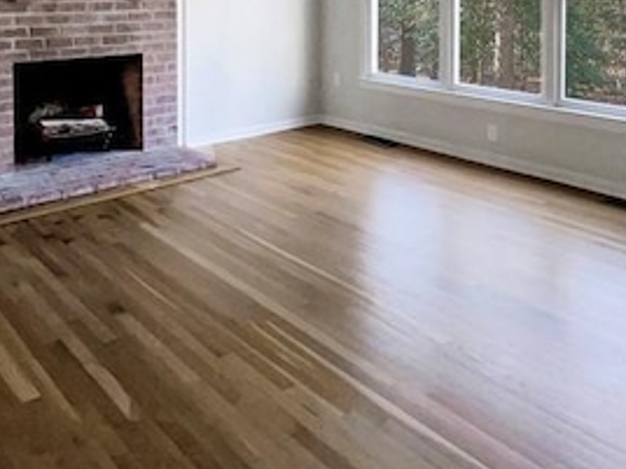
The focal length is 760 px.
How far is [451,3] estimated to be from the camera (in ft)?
19.1

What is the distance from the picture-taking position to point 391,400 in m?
2.62

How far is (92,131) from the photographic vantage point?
5.68 m

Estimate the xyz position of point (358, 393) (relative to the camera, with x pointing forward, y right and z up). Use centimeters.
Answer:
(266, 15, -53)

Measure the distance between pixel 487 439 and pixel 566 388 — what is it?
46cm

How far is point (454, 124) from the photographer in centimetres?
594

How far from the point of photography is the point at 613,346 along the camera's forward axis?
118 inches

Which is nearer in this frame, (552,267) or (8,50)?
(552,267)

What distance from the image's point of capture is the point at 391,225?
14.4 feet

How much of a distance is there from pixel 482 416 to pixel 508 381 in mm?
263

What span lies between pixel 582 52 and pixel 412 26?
65.5 inches

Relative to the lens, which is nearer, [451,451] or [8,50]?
[451,451]

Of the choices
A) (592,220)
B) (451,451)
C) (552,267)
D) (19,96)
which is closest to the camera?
(451,451)

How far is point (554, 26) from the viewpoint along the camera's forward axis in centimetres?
507

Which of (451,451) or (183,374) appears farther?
(183,374)

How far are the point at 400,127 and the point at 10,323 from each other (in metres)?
4.03

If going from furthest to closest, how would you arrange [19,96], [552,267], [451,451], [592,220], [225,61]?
[225,61] → [19,96] → [592,220] → [552,267] → [451,451]

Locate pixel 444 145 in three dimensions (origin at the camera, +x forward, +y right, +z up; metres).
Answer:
(6.05, 1.06, 0.73)

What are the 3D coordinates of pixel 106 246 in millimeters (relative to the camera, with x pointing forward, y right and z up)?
(4051, -1102, -50)

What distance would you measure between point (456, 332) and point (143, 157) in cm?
325

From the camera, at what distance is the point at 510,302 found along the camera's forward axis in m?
3.39

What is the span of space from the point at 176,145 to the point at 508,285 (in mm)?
3307

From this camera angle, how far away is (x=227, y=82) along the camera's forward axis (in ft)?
21.0
